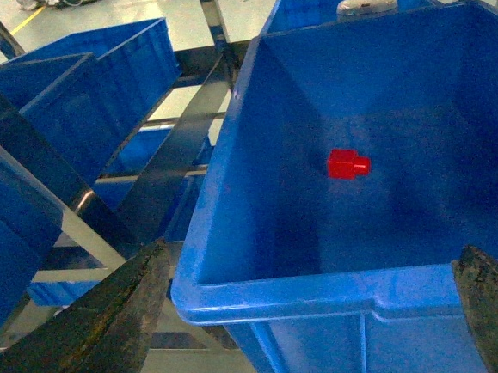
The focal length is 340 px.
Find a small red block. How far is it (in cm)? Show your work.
Pixel: (348, 164)
Endpoints: (327, 163), (369, 166)
Size in pixels = √((369 − 327)² + (166 − 163)²) = 42 px
True size ≈ 6.1 cm
Depth = focal length × true size / size in pixels = 340 × 6.1 / 42 = 49.4 cm
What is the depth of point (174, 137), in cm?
63.2
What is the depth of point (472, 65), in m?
0.534
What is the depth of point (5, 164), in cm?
30.6
